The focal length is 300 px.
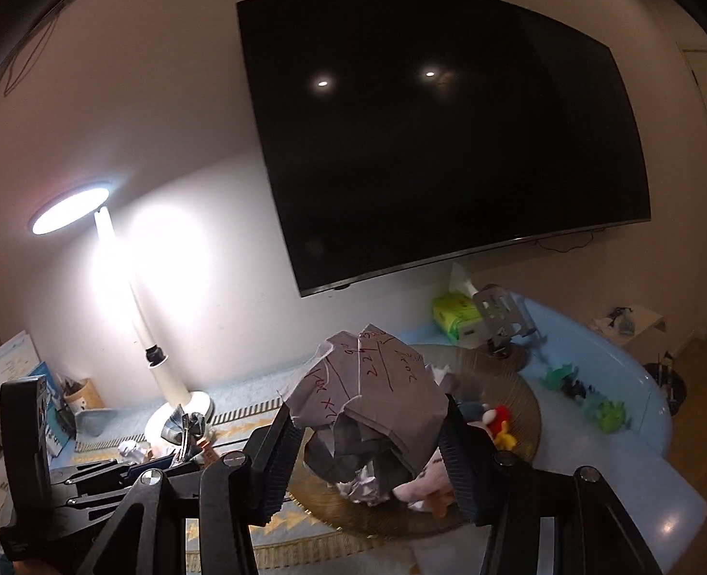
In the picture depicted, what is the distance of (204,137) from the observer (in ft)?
1.409

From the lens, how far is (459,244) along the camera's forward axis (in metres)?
0.442

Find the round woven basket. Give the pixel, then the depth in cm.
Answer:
[522, 397], 25.0 cm

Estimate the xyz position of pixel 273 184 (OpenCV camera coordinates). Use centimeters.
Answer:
(-11.1, -14.5, 38.6)

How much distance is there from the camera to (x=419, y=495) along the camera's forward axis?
6.62 inches

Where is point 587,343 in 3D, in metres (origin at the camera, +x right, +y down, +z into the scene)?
(0.291, 0.060, 0.281)

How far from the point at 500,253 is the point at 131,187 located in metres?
0.742

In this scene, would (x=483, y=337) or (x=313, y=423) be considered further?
(x=483, y=337)

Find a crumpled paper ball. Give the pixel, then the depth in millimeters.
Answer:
(367, 392), 88 millimeters

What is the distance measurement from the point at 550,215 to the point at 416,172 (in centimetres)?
27.6

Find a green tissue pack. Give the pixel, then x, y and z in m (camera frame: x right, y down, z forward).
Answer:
(452, 313), at (0.169, 0.043, 0.486)

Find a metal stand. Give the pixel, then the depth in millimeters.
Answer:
(500, 313), 393 millimeters

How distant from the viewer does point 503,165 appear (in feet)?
1.383

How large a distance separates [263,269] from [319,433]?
18.08 inches

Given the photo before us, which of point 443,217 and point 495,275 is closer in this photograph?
point 443,217

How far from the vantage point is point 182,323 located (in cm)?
50.7

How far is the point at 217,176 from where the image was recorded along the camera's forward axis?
0.455m

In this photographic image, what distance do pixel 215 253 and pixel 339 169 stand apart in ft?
0.875

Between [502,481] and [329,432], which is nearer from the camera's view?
[502,481]

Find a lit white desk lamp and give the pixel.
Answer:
(69, 210)

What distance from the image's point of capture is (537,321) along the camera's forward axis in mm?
380

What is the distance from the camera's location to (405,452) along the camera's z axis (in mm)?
85

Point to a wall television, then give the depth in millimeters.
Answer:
[434,128], 394 millimeters
